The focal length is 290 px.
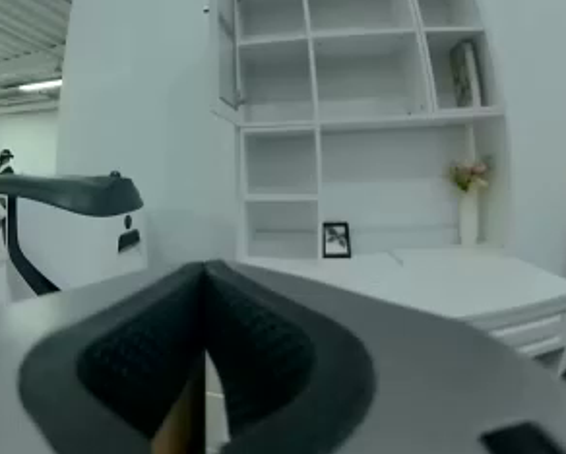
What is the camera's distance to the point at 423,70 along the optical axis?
93.6 centimetres

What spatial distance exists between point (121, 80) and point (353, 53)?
115.5 centimetres

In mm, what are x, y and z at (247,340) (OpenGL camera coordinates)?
(-10, -37, -99)

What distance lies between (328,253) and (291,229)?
0.181 m

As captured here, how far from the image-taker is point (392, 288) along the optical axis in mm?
956

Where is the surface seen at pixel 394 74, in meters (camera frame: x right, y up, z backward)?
(0.513, 0.609, -1.161)

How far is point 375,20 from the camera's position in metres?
1.104

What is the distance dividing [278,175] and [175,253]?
0.607 m

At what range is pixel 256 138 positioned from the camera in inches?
48.10

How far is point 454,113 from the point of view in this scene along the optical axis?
95.7 centimetres

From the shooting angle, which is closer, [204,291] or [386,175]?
[204,291]

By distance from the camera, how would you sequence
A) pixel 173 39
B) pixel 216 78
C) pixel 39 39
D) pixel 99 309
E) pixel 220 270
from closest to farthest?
1. pixel 99 309
2. pixel 220 270
3. pixel 216 78
4. pixel 173 39
5. pixel 39 39

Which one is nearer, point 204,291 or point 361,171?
point 204,291

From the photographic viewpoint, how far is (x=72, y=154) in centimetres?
131.1

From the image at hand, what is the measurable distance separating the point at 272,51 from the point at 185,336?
3.774 ft

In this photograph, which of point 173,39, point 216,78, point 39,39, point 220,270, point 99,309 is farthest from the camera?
point 39,39

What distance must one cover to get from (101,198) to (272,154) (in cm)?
71.2

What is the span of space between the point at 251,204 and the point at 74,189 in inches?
28.79

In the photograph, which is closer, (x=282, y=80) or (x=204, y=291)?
(x=204, y=291)

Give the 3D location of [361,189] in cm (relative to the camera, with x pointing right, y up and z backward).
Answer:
(32.9, 14.6, -126.5)

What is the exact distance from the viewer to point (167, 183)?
1302mm

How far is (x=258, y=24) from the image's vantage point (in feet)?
3.607

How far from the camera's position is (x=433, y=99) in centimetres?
95.6
